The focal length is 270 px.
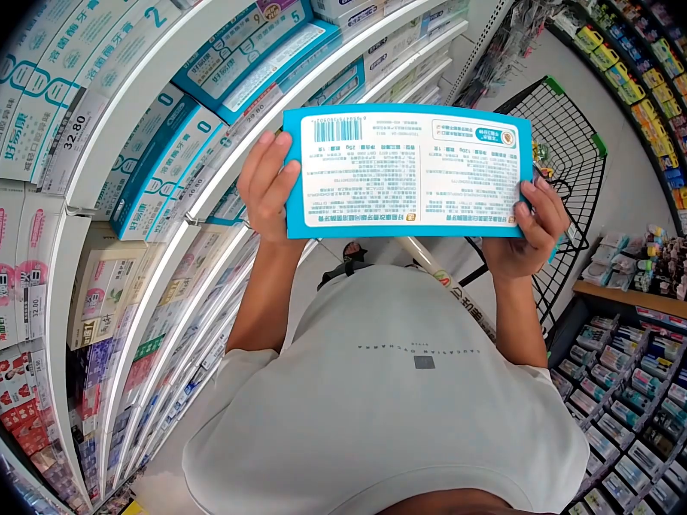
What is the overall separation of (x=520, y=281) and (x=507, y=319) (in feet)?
0.180

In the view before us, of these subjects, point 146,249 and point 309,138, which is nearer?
point 309,138

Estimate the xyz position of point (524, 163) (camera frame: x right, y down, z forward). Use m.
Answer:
(0.158, -0.083, 0.181)

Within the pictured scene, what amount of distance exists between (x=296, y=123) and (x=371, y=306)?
8.73 inches

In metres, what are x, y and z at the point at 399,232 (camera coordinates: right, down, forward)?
(0.046, -0.021, 0.215)

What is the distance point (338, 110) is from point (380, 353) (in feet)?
0.698

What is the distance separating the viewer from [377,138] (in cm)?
19.0

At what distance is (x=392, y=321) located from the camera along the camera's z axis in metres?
0.282

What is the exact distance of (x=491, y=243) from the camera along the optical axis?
24.7 cm

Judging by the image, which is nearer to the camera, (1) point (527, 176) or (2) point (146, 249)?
(1) point (527, 176)

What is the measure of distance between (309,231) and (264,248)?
4.20 inches

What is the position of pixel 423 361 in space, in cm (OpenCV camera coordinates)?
(7.3, 9.5, 22.1)

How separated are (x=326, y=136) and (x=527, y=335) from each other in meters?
0.341

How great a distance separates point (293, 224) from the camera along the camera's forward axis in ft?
0.702

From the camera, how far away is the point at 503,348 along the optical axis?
0.992ft

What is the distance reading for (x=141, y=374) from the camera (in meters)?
0.559

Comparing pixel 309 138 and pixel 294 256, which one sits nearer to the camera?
pixel 309 138

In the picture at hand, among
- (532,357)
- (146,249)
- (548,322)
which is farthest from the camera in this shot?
(548,322)

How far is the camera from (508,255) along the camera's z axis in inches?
9.00

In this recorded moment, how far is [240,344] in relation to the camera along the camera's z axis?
1.056ft

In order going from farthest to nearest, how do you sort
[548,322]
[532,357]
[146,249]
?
1. [548,322]
2. [146,249]
3. [532,357]

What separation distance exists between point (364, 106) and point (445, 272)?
32.4cm

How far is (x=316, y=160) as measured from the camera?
7.81 inches
